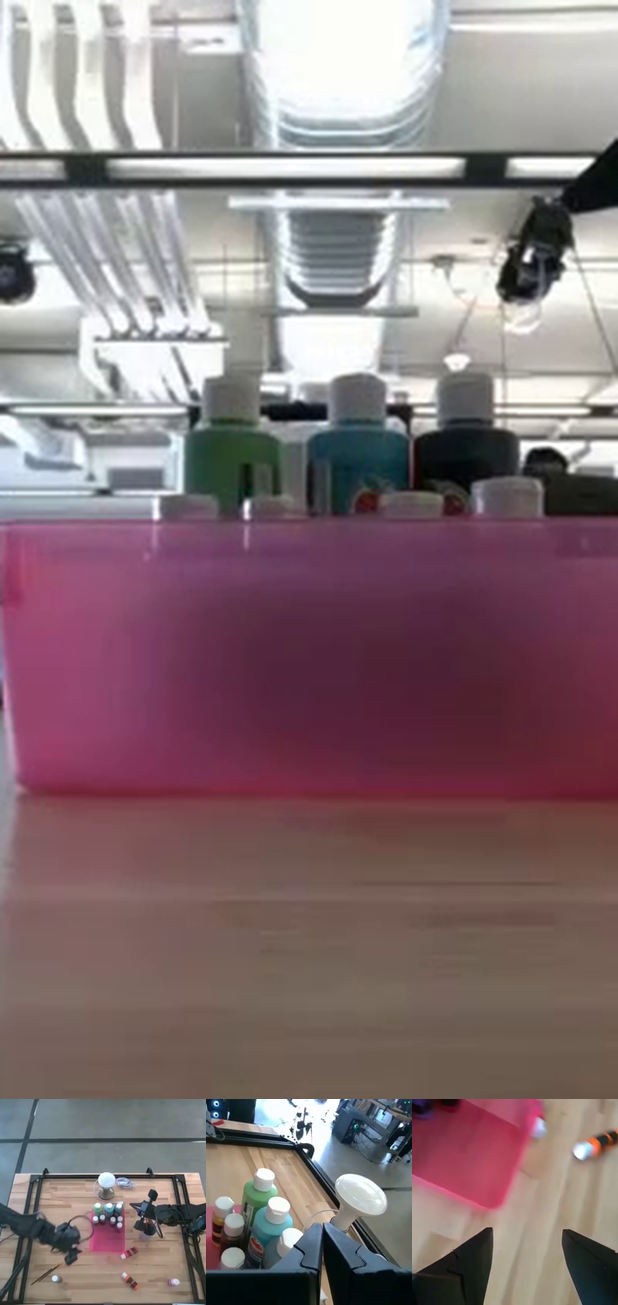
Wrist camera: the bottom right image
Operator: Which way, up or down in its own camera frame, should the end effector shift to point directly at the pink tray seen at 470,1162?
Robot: up
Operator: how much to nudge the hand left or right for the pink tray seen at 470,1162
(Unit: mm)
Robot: 76mm left
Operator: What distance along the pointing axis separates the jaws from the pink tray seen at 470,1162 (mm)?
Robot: 202mm
